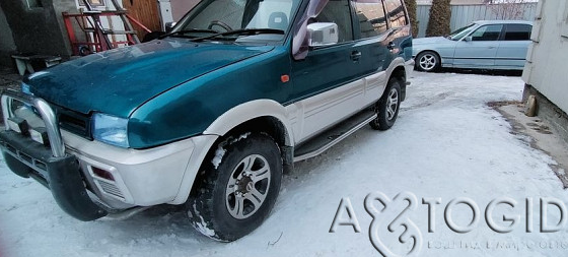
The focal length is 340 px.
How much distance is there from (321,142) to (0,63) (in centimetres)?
918

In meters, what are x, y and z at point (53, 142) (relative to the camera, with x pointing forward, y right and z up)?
(1.89, -1.24, -0.07)

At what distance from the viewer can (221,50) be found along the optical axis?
251 cm

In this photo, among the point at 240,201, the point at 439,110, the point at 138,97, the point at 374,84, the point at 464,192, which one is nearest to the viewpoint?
the point at 138,97

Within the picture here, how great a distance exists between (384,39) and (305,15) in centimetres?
165

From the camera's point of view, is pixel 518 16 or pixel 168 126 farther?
pixel 518 16

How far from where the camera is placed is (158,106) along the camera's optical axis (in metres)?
1.82

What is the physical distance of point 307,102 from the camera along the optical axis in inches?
112

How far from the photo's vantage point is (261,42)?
2648mm

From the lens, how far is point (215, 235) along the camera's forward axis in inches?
90.0

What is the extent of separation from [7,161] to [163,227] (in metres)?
1.09

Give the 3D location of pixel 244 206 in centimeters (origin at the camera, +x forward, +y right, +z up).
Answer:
(249, -28, -57)

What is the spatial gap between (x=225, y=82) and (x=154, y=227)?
1.28m

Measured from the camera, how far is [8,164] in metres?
2.33

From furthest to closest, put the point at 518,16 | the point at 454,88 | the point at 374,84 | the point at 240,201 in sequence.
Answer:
the point at 518,16 → the point at 454,88 → the point at 374,84 → the point at 240,201

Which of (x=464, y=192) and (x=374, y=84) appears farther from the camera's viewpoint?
(x=374, y=84)

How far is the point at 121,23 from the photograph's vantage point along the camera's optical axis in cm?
614

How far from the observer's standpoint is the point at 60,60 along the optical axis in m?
5.69

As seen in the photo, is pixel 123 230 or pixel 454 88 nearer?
pixel 123 230

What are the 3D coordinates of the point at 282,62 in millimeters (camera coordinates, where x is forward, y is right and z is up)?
(2519, -9, 498)

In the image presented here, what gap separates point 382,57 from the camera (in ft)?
13.1

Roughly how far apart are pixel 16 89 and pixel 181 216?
1.48 m

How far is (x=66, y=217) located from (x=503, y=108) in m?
6.34
